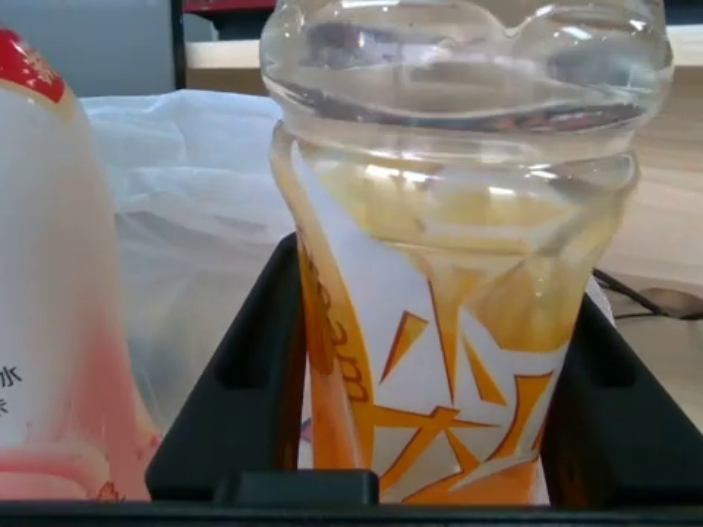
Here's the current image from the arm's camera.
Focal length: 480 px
Question: What's the depth to the spot at pixel (35, 226)?
A: 0.036 metres
B: 0.104 metres
C: 0.061 metres
Answer: B

Question: Please report the distance between the lens and the spot at pixel (607, 461).
A: 0.067 metres
B: 0.188 metres
C: 0.040 metres
D: 0.113 metres
Answer: A

Question: How much distance separates the camera from the spot at pixel (489, 438)?
A: 0.057 metres
B: 0.085 metres
C: 0.129 metres
D: 0.194 metres
Answer: B

Question: How far does the spot at pixel (489, 438) sit from the spot at pixel (607, 461)?
A: 0.036 metres
B: 0.022 metres
Answer: B

